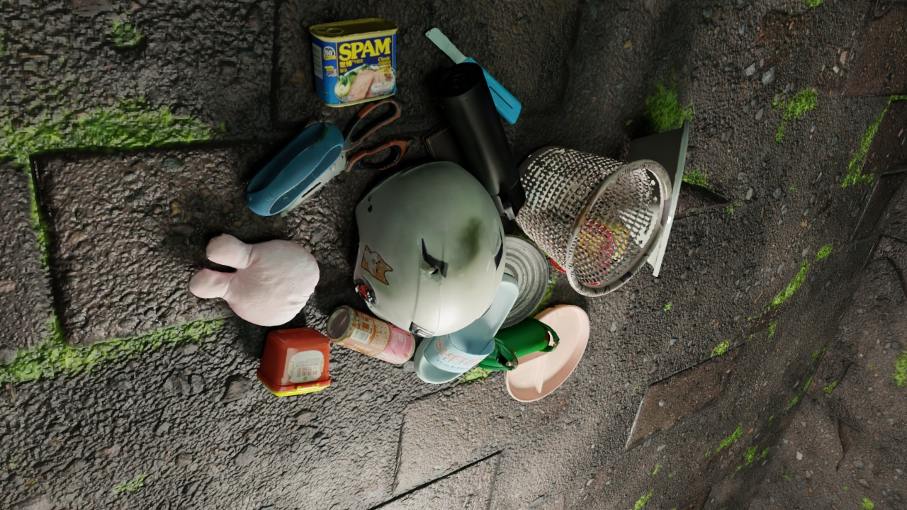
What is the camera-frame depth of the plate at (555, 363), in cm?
133.5
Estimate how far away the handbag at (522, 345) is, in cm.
117.2
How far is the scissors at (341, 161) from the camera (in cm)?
85.6
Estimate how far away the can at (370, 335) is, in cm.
99.5
